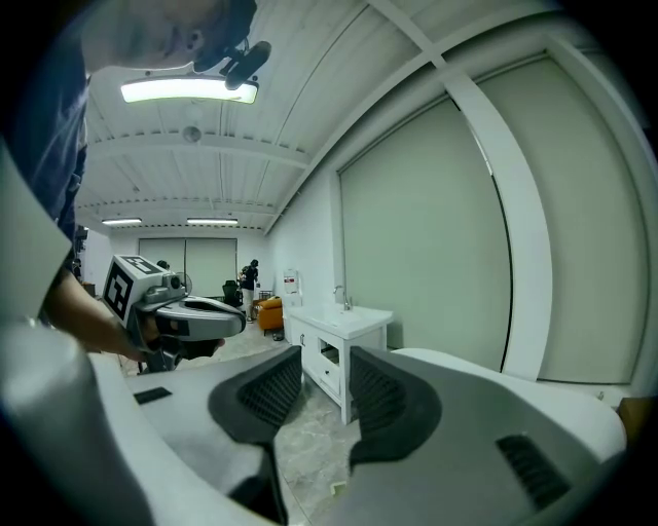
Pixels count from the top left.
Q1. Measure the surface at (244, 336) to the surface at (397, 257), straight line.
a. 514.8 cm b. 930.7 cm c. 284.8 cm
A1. c.

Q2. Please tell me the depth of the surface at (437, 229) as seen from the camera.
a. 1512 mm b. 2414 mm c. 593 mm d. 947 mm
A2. d.

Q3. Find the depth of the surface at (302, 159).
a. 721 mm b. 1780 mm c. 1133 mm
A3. b.

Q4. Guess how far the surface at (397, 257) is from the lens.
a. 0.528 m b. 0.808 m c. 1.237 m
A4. c.

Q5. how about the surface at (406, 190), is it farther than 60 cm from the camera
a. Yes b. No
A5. a.

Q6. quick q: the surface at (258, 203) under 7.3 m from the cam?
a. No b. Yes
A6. b.

